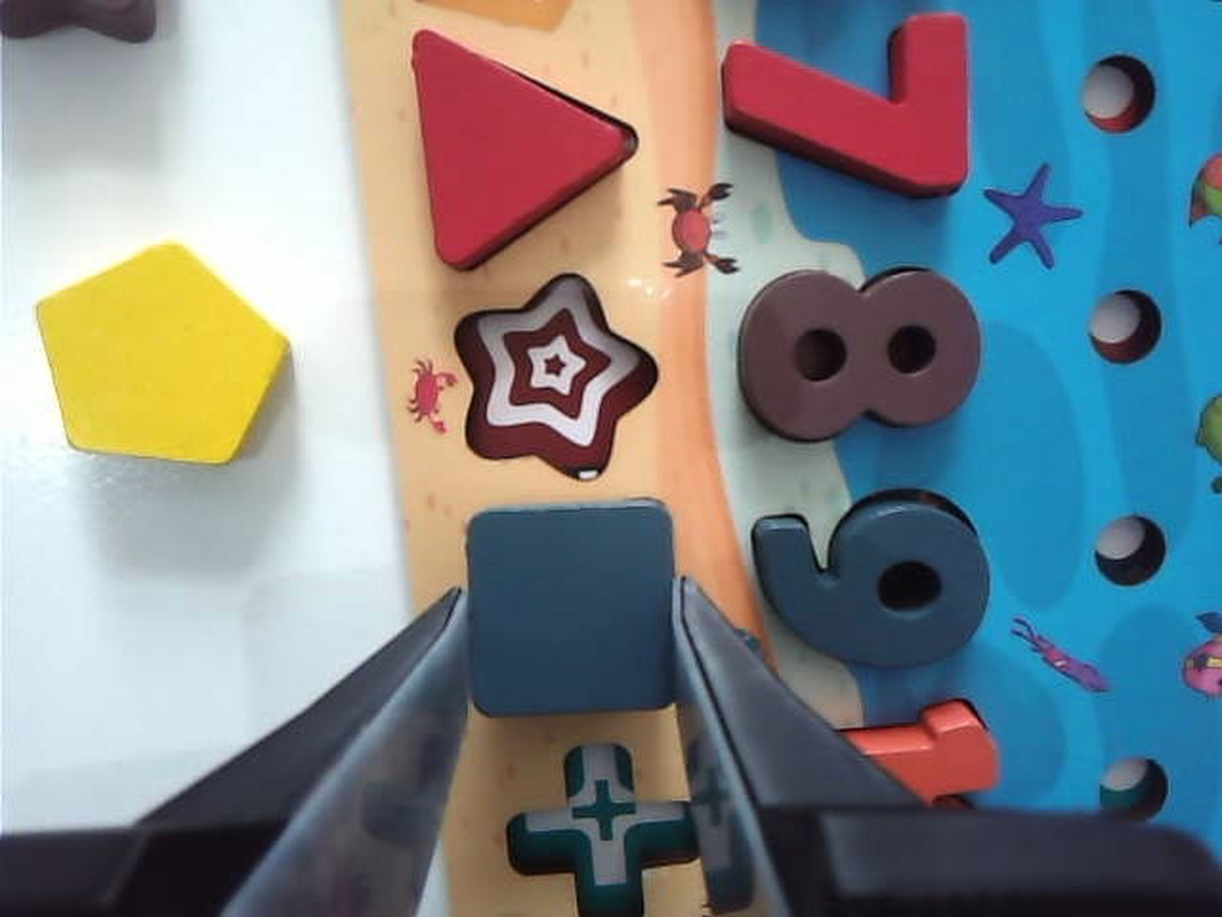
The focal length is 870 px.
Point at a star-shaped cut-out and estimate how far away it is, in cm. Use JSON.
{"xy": [554, 373], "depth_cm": 15.2}
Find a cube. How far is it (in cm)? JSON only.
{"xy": [569, 606], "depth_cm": 13.2}
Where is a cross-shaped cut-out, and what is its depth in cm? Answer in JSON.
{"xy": [606, 818], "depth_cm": 15.8}
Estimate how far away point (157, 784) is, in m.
0.15
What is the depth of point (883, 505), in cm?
14.7
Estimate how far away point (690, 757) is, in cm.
12.0
